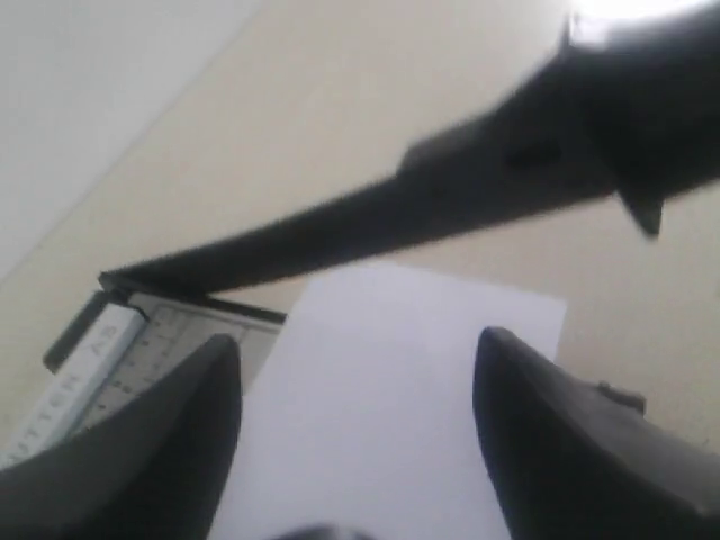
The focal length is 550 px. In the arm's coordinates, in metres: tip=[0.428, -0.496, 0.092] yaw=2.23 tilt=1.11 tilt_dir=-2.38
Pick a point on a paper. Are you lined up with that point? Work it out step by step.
Paper: pixel (358, 438)
Going straight down, the gripper lands at: (413, 513)
Error right in the picture: about -0.018 m
Error up in the picture: about 0.026 m
Picture right, in the arm's axes = (cos(yaw), sin(yaw)) = (cos(2.23), sin(2.23)) = (-0.612, 0.790)
Picture up, in the arm's axes = (-sin(yaw), cos(yaw)) = (-0.790, -0.612)
Move = error right * picture right + error up * picture up = -0.018 * (-0.612, 0.790) + 0.026 * (-0.790, -0.612) = (-0.010, -0.030) m
New position = tip + move = (0.428, -0.496) + (-0.010, -0.030) = (0.418, -0.526) m
Length of the move = sqrt((-0.010)^2 + (-0.030)^2) = 0.032 m
Lined up (within 0.02 m)? 0.032 >= 0.02, so no
